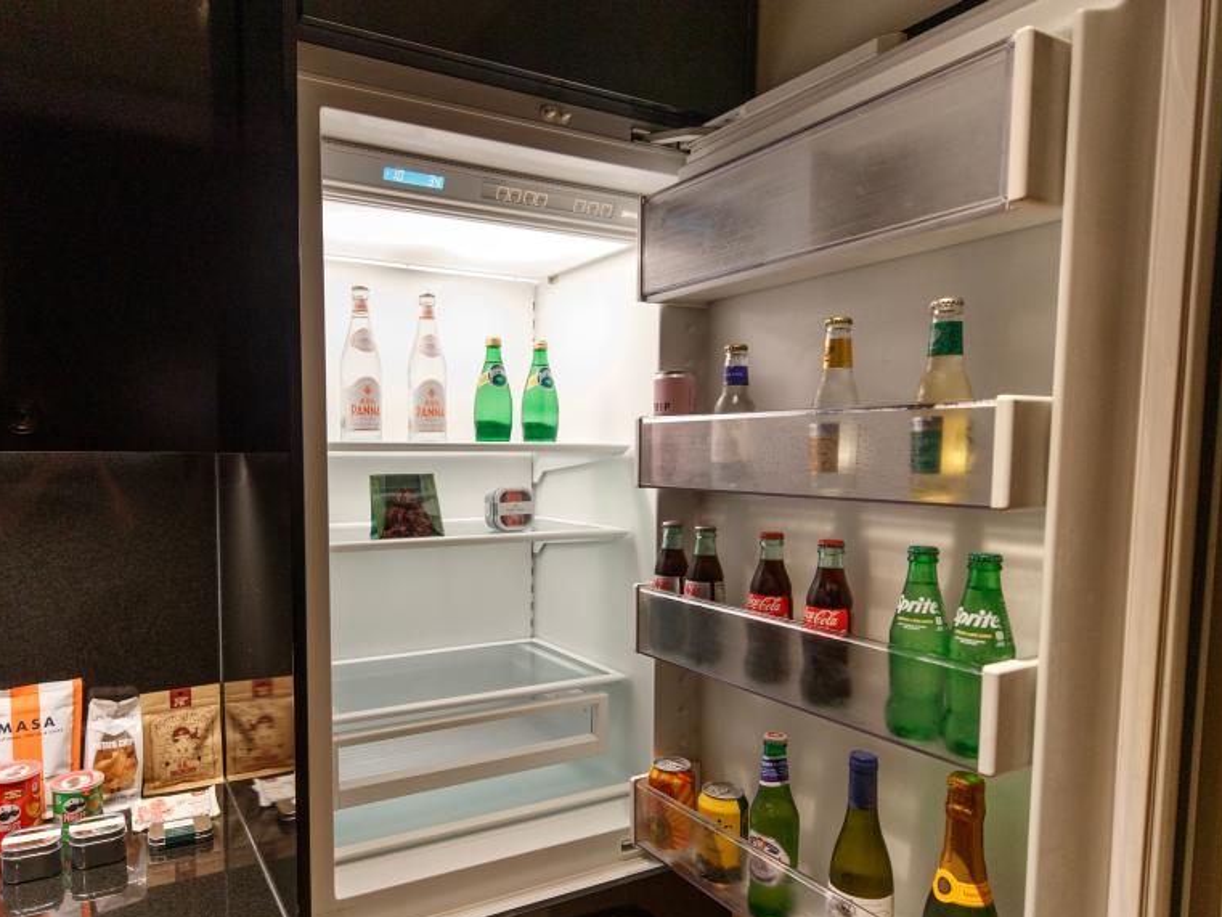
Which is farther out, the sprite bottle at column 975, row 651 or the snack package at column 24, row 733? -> snack package
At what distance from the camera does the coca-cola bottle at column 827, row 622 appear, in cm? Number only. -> 108.9
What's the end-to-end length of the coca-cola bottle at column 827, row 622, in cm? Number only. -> 17.7
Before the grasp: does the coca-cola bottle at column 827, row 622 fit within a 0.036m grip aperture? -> No
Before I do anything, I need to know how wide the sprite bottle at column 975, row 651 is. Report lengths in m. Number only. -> 0.060
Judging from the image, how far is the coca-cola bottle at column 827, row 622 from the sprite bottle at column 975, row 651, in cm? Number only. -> 16.2
